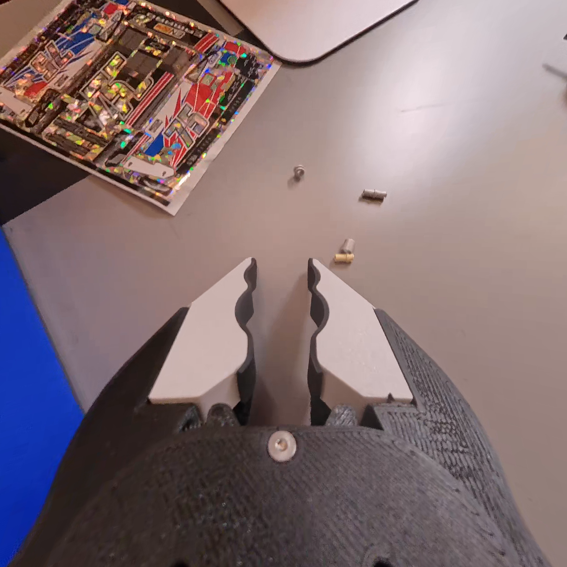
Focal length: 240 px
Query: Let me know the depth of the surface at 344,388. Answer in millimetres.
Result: 66 mm
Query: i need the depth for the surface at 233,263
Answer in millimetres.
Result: 160 mm
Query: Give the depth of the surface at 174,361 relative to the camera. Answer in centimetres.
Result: 7.2 cm
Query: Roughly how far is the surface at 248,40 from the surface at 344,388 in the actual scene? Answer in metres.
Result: 0.277 m
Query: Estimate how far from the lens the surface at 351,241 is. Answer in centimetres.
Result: 15.8 cm
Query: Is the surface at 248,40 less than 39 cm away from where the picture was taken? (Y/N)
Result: Y
